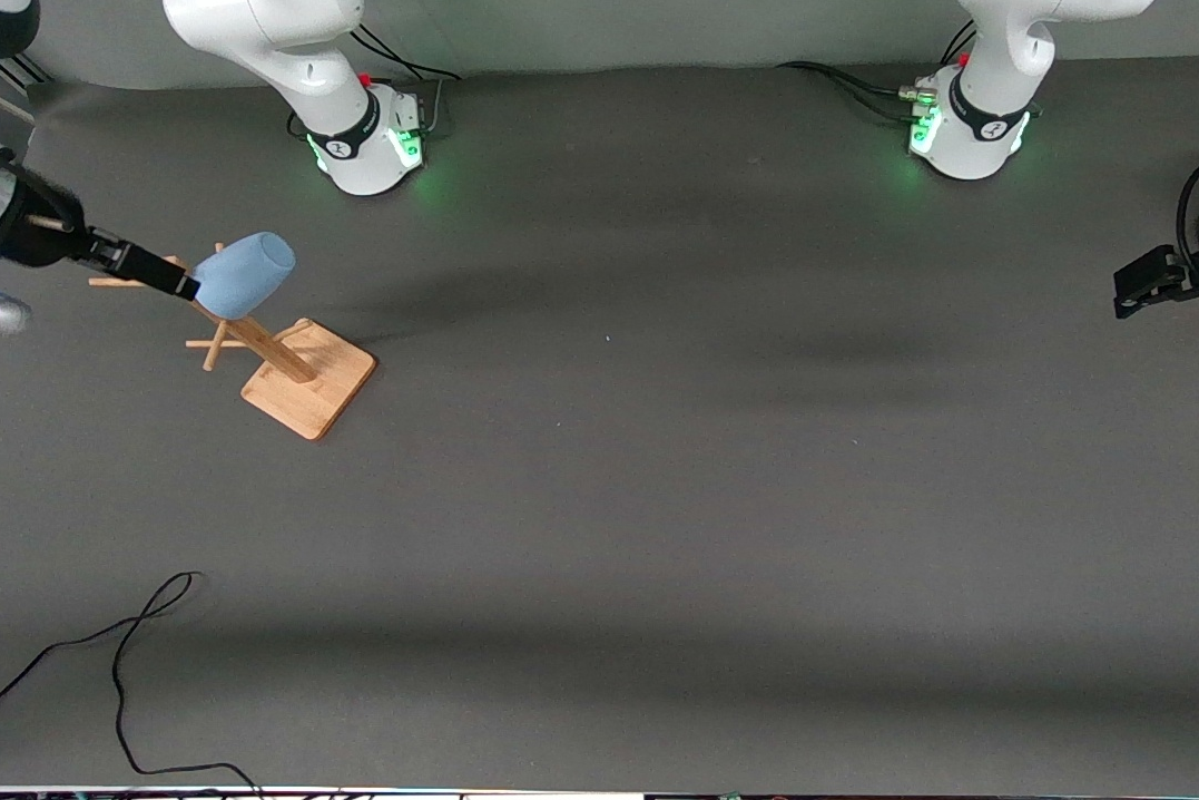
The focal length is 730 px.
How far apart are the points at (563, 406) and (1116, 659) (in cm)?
83.1
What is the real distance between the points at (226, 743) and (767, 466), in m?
0.826
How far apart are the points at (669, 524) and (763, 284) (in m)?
0.417
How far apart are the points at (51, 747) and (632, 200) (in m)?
1.147
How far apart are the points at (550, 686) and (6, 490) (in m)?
0.894
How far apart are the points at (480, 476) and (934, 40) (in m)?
1.098
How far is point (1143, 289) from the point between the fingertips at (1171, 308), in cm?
9.7
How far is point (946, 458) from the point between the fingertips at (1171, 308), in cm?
43.2
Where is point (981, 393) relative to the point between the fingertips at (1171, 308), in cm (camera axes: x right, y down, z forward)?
2.3, 7.5, 42.9
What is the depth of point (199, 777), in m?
0.953
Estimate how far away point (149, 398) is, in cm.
115.1
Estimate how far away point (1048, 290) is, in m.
1.144
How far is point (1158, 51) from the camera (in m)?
1.296
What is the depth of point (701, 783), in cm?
92.8
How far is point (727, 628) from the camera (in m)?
0.992
